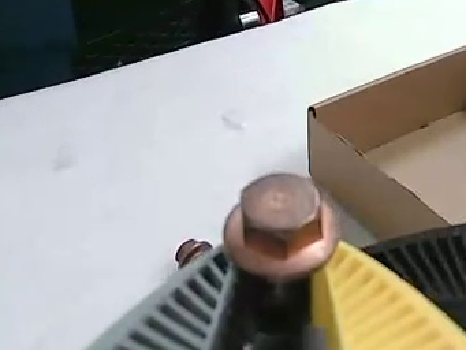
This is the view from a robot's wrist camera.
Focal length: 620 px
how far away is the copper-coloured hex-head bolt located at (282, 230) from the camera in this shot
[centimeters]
~11.1 centimeters

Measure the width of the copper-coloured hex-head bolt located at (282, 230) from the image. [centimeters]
~2.0 centimeters

